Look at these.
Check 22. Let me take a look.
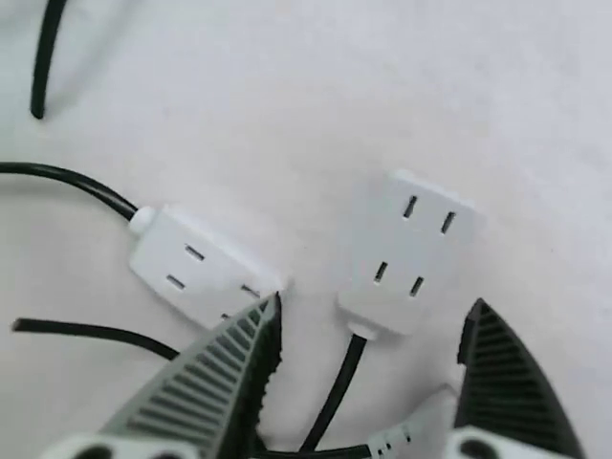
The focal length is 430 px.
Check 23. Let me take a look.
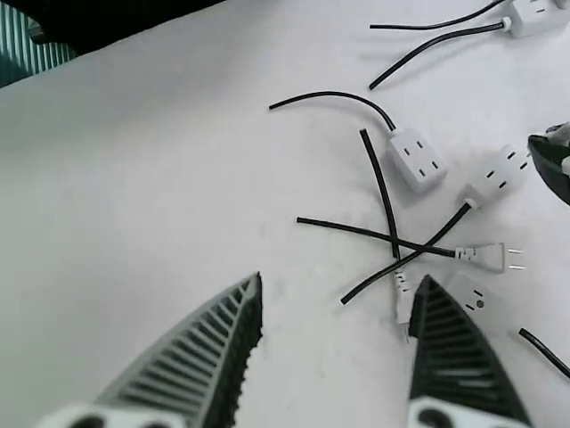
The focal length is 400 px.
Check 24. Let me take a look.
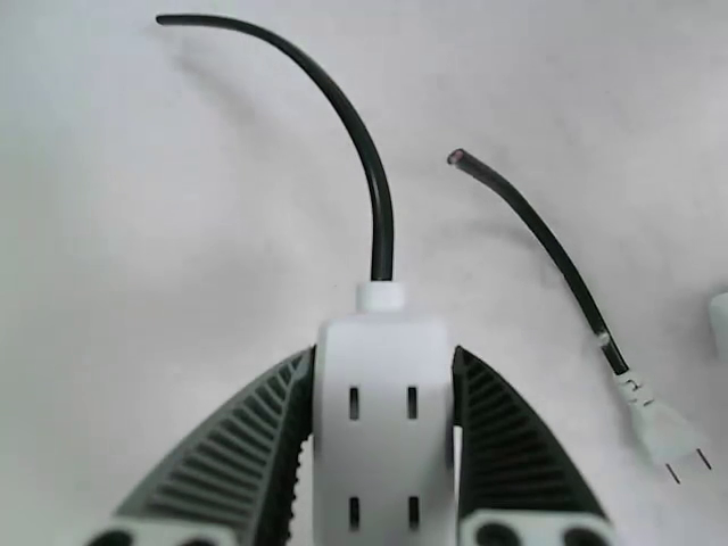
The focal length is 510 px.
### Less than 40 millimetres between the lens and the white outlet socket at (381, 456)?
No

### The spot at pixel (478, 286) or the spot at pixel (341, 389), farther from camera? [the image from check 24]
The spot at pixel (478, 286)

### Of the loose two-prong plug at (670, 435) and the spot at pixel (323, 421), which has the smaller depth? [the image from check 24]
The spot at pixel (323, 421)

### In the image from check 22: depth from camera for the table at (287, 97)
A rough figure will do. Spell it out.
One hundred forty-five millimetres

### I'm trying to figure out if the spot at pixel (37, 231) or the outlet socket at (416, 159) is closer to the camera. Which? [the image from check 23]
The outlet socket at (416, 159)

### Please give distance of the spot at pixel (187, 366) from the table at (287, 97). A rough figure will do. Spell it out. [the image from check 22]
Ninety-two millimetres

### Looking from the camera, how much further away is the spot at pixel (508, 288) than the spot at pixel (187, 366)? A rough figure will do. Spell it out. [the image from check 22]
Fifty-six millimetres

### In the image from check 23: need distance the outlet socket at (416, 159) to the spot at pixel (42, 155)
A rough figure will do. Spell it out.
Three hundred sixty-two millimetres

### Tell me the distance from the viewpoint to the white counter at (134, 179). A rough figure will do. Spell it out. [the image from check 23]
Three hundred eighty-eight millimetres

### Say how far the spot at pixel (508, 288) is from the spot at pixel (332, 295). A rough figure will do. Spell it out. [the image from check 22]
Sixty-one millimetres

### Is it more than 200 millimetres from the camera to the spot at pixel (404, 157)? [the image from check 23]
Yes

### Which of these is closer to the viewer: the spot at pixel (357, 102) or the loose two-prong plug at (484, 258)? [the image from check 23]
The loose two-prong plug at (484, 258)

